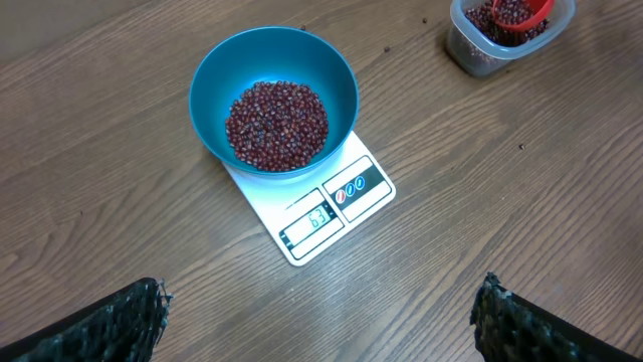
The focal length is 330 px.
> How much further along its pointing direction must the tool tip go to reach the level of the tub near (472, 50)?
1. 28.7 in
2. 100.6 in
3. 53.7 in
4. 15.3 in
4. 15.3 in
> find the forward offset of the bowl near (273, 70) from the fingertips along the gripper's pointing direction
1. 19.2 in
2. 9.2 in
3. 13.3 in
3. 13.3 in
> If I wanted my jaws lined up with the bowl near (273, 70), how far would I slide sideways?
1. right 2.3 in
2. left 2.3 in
2. left 2.3 in
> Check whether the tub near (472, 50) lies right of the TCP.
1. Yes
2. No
1. Yes
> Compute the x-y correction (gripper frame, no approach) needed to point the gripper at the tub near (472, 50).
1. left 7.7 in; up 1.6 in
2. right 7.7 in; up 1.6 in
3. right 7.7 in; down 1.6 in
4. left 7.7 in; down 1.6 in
2. right 7.7 in; up 1.6 in
